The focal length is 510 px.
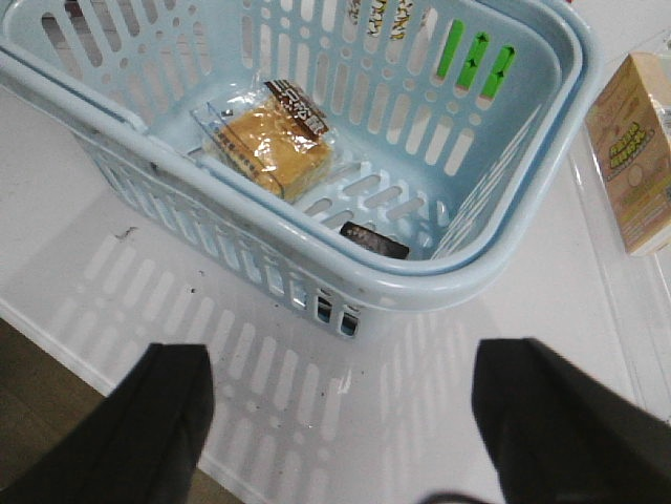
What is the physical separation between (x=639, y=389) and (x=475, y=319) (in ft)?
0.42

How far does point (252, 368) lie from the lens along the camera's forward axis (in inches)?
14.81

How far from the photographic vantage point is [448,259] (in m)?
0.22

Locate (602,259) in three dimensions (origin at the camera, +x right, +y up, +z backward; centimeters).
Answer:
(23.2, -1.7, -44.6)

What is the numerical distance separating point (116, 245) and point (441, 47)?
0.29m

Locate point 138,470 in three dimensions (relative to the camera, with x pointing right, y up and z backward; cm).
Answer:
(-2.7, -3.3, -7.4)

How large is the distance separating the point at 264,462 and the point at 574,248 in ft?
1.01

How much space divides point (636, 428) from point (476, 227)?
0.17 meters

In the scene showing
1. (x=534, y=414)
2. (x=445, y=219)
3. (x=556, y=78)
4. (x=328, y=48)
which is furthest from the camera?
(x=445, y=219)

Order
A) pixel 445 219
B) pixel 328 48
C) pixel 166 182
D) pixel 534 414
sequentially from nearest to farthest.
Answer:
1. pixel 534 414
2. pixel 166 182
3. pixel 328 48
4. pixel 445 219

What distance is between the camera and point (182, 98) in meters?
0.45

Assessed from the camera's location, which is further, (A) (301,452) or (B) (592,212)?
(B) (592,212)

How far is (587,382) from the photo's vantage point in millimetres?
85

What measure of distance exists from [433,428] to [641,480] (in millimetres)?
320

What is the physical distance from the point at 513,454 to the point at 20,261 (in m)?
0.41

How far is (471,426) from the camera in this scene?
370 mm

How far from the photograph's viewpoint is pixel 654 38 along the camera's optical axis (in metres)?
0.46

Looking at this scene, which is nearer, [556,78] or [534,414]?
[534,414]

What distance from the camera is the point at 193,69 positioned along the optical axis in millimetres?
450

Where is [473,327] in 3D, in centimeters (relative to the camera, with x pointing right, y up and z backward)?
(11.1, -6.8, -40.7)

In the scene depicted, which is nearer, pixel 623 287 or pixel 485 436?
pixel 485 436

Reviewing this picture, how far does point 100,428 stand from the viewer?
81mm

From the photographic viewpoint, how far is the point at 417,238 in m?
0.43
